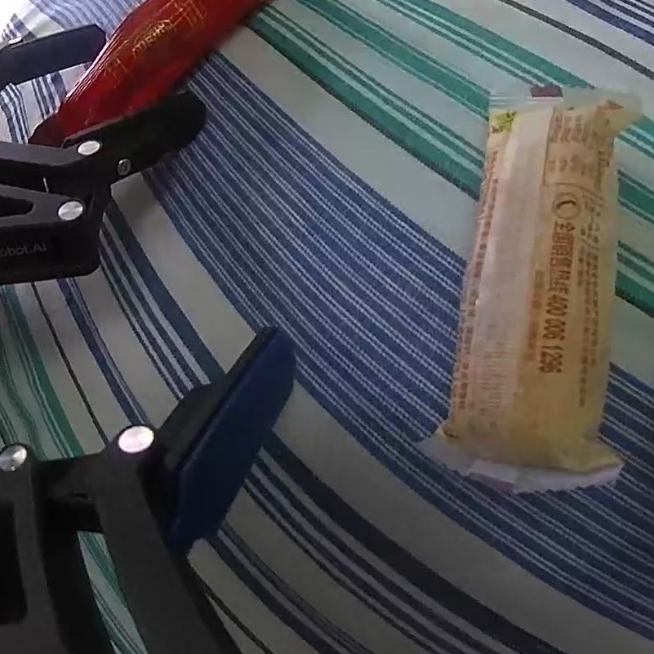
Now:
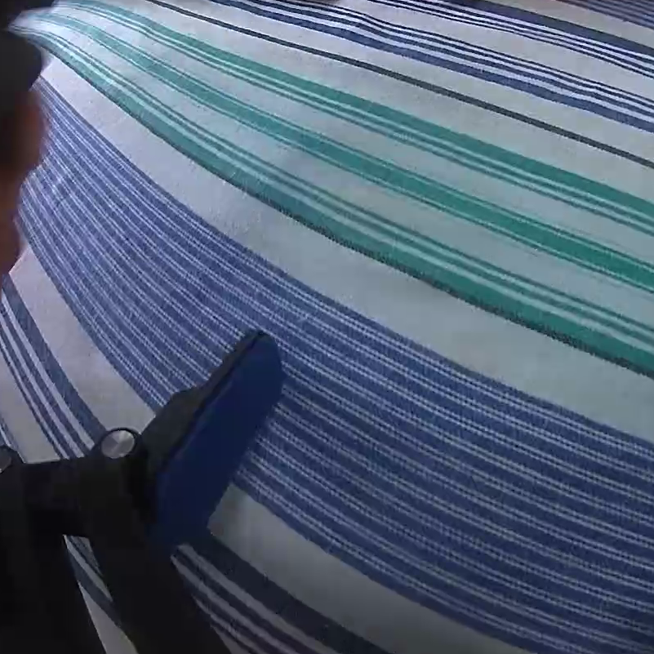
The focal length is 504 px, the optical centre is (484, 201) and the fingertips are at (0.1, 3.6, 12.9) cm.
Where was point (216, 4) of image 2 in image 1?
out of view
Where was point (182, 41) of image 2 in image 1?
out of view
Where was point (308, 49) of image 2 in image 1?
[515, 4]
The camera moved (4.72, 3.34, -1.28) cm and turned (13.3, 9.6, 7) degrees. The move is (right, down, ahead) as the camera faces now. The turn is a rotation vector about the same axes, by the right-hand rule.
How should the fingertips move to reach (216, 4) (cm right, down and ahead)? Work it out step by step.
Same point in image 1: out of view, so can't triangulate
Estimated depth ~ 21.5 cm
Right of the camera ~ -13.6 cm
Down from the camera ~ -10.0 cm
From the fingertips = (right, down, depth) - fingertips = (-13.6, -10.0, 21.5) - (0.1, 3.6, 12.9) = (-13.7, -13.6, 8.6) cm
Would closing now pinch that exact spot? no
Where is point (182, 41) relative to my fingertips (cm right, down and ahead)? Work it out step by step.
Same point in image 1: out of view, so can't triangulate
Estimated depth ~ 19.6 cm
Right of the camera ~ -14.1 cm
Down from the camera ~ -7.5 cm
From the fingertips = (right, down, depth) - fingertips = (-14.1, -7.5, 19.6) - (0.1, 3.6, 12.9) = (-14.2, -11.1, 6.7) cm
Would closing now pinch that exact spot? no
